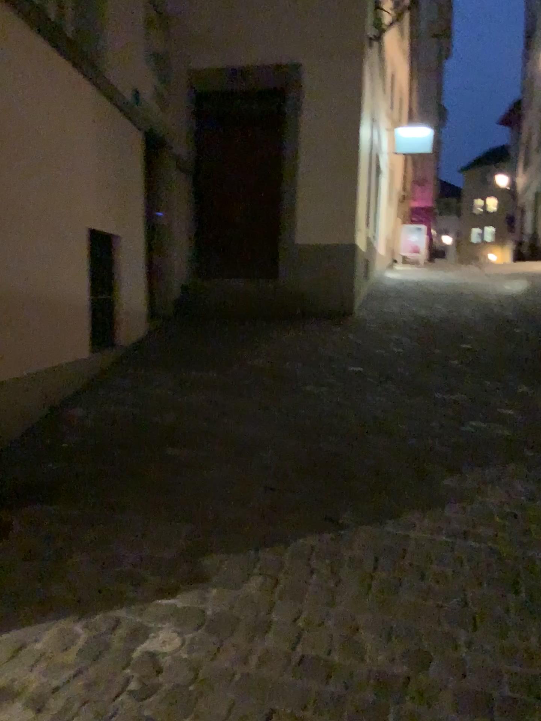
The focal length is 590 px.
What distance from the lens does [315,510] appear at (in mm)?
2553

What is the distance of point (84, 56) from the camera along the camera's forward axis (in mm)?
4320

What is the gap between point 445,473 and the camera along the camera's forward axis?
9.51 ft

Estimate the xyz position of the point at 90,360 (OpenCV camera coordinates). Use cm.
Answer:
(-144, 6, 477)

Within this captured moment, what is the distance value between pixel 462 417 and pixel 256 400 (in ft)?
4.31

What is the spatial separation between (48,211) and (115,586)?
2633 mm

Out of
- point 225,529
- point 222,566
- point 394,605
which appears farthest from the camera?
point 225,529

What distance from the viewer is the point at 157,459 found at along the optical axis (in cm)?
304

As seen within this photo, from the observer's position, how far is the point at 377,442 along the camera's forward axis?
328 cm

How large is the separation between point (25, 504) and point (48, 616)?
0.82 metres

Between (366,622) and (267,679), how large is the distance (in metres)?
0.38

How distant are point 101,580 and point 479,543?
55.6 inches

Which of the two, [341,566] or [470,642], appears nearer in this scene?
[470,642]

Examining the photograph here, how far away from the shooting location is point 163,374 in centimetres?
449

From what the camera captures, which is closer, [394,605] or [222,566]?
[394,605]

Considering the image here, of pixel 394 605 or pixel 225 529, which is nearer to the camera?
pixel 394 605

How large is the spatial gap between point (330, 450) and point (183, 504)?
913mm

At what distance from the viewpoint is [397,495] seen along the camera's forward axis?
2.68 meters

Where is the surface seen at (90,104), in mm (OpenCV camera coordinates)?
(-1383, -1918, 4590)

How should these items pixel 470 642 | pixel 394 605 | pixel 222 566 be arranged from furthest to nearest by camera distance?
pixel 222 566 > pixel 394 605 > pixel 470 642

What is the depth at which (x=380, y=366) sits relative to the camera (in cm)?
480

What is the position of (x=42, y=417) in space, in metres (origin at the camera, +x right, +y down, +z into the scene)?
(-1.38, 0.39, 3.61)

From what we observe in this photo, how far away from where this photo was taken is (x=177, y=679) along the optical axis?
1649mm
